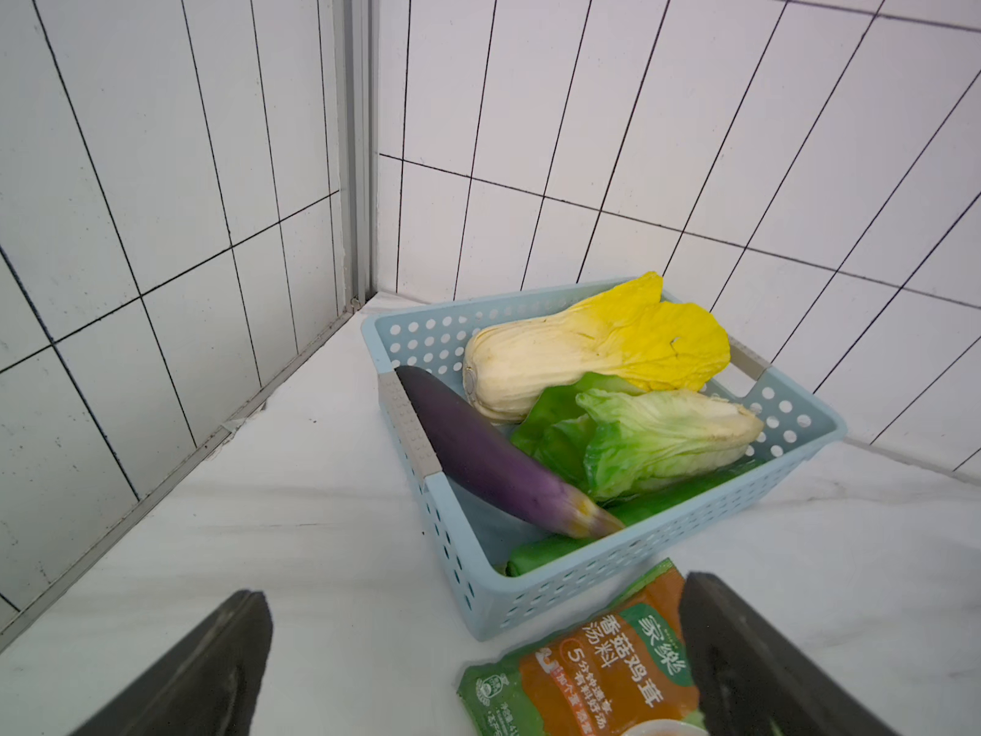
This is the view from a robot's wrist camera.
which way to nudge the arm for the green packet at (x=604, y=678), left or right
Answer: Looks like right.
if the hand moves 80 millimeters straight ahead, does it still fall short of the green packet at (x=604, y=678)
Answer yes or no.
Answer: No
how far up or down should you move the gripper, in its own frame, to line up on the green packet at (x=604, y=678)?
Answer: Move the gripper 145 millimeters down.
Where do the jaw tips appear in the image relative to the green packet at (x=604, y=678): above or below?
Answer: The jaw tips appear above the green packet at (x=604, y=678) in the image.
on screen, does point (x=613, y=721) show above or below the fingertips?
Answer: In the shot, point (x=613, y=721) is below the fingertips.
